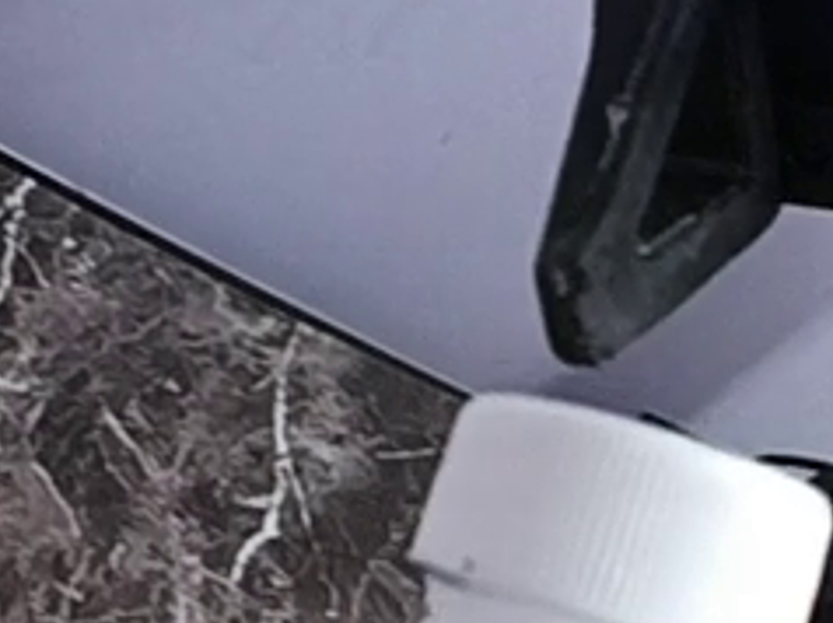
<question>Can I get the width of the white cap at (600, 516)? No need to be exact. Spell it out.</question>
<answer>One centimetre.</answer>
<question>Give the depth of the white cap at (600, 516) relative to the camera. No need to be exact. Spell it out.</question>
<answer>Seven centimetres.</answer>
